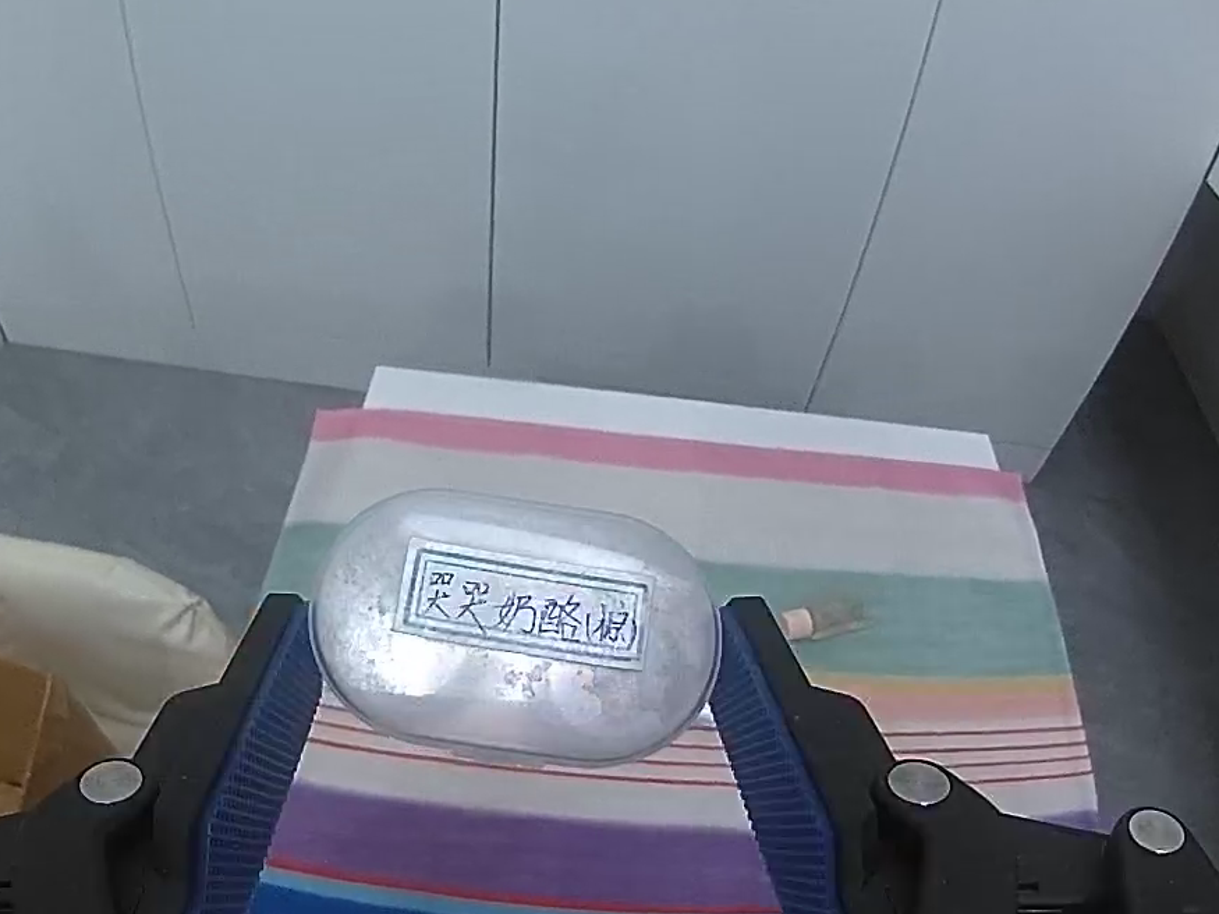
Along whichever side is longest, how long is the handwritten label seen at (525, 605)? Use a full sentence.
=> The real-world length of the handwritten label seen at (525, 605) comes to approximately 0.035 metres.
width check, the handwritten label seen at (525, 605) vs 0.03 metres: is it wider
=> no
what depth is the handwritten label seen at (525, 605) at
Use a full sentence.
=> The handwritten label seen at (525, 605) has a depth from the camera of 0.119 metres.
